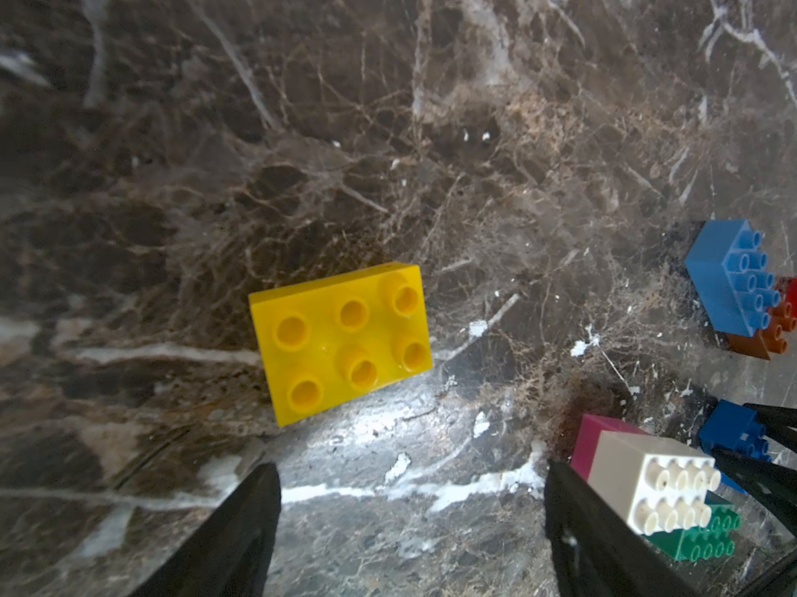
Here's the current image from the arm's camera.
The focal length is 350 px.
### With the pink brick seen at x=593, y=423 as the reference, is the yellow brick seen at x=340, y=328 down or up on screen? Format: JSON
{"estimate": "up"}

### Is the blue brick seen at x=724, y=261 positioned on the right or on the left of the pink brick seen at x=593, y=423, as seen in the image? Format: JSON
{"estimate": "right"}

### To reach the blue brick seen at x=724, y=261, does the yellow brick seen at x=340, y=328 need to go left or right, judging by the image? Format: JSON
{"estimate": "right"}

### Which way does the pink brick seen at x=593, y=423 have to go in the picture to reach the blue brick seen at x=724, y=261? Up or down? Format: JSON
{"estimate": "up"}

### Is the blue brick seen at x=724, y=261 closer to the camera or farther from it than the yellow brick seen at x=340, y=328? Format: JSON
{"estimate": "farther"}

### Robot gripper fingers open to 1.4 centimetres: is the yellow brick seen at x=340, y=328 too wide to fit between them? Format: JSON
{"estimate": true}

